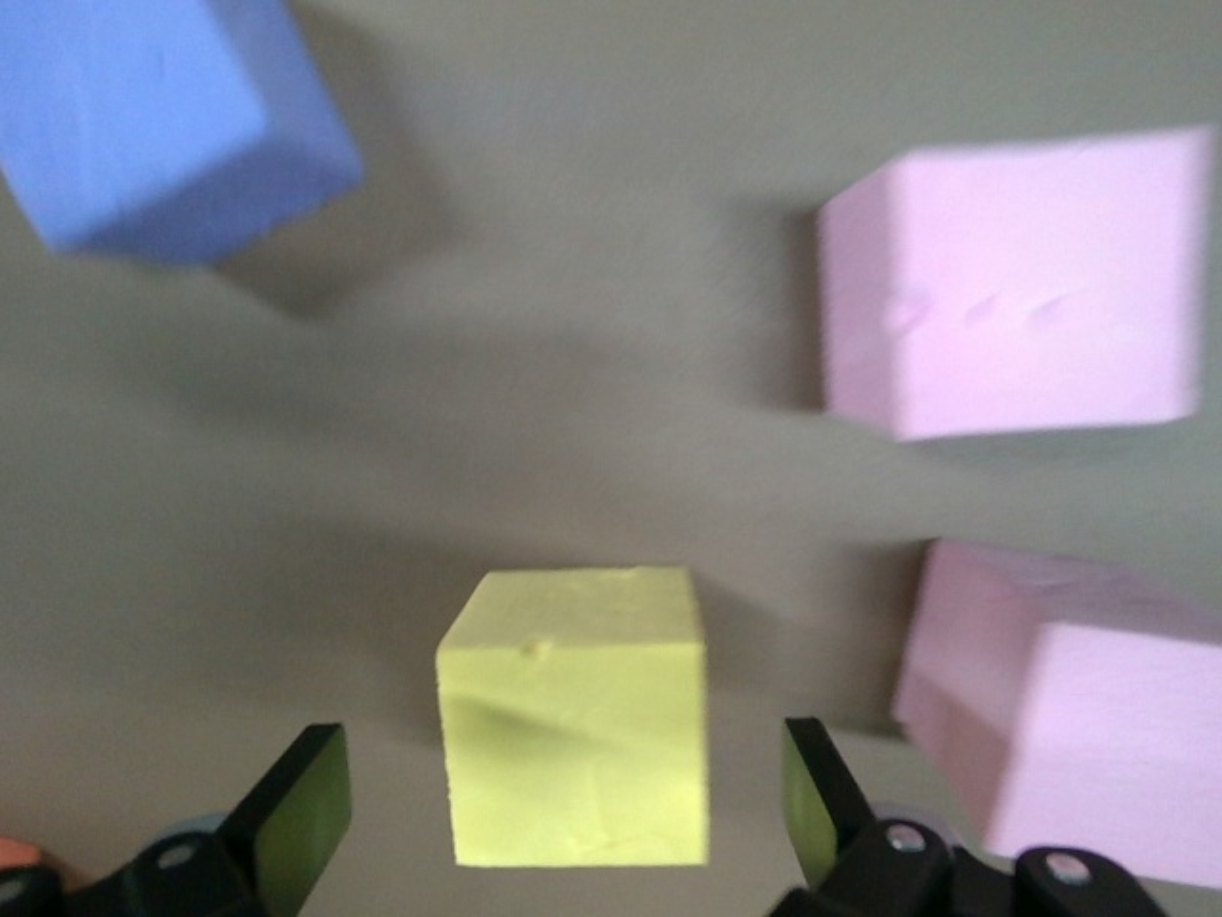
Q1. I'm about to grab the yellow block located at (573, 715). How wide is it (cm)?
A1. 6.3 cm

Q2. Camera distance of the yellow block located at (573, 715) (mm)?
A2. 175 mm

